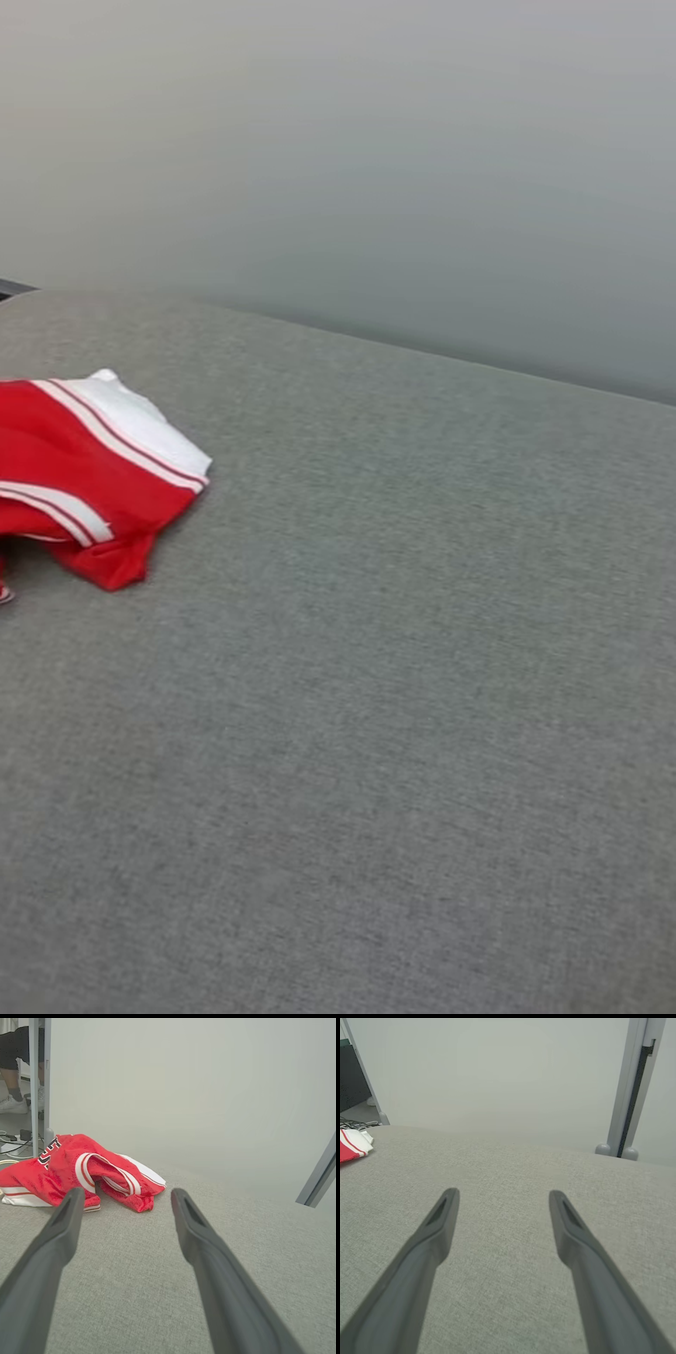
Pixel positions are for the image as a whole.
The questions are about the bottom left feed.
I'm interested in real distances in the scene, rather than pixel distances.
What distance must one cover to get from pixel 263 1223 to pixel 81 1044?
80.6cm

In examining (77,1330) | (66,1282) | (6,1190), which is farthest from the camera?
(6,1190)

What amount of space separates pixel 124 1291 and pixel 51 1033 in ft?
3.054

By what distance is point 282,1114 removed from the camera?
0.716 meters

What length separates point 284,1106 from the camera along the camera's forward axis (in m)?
0.705

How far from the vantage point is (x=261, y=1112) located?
725 millimetres

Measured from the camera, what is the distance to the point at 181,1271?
0.269m

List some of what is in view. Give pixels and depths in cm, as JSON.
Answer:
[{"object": "garment", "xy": [70, 1172], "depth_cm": 28.0}]

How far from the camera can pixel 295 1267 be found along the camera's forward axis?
12.43 inches

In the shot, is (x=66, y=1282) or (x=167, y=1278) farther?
(x=167, y=1278)

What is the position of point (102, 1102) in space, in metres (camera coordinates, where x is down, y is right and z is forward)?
(-0.314, -0.245, 0.825)

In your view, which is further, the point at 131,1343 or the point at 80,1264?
the point at 80,1264

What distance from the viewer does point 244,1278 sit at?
6.8cm

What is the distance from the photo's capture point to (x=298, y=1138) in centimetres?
73.4

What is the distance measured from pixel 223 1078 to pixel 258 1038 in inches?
5.16

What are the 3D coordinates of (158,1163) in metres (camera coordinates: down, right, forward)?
(-0.054, -0.024, 0.547)

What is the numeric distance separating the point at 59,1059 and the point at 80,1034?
0.128 metres

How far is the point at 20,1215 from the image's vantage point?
28.7 cm
